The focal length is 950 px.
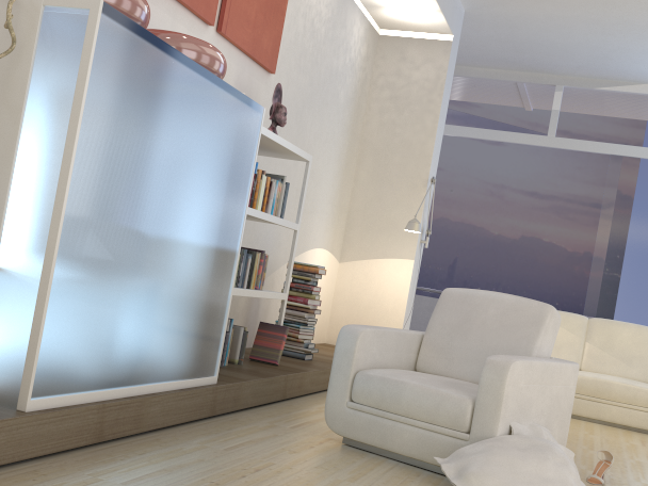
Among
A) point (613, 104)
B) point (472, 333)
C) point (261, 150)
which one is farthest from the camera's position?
point (613, 104)

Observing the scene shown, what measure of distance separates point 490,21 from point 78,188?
281 inches

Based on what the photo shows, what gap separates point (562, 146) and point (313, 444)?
7.60m

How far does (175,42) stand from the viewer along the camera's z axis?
413 centimetres

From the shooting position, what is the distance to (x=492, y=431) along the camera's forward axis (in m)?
4.11

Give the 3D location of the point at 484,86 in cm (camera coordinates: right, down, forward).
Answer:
(201, -196, 1204)

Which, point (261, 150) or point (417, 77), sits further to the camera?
point (417, 77)

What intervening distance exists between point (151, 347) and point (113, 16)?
1.40 metres

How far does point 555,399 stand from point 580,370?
4.07 m

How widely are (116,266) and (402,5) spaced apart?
548 cm

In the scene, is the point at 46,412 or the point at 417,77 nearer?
the point at 46,412

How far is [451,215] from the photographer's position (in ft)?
53.9

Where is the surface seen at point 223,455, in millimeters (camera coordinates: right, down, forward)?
(-405, 855, 3778)

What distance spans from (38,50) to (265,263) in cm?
293

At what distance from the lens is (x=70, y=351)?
3282mm

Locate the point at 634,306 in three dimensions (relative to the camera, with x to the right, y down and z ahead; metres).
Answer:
(3.47, 0.71, 10.83)

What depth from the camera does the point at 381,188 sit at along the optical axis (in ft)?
29.7

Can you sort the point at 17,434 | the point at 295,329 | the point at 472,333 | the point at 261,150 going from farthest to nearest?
the point at 295,329
the point at 261,150
the point at 472,333
the point at 17,434

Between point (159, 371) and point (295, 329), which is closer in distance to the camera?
point (159, 371)

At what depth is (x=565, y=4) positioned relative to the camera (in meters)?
8.67

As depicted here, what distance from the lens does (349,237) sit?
29.8 feet

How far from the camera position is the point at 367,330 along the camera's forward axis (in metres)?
4.63

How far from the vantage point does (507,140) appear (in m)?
11.3
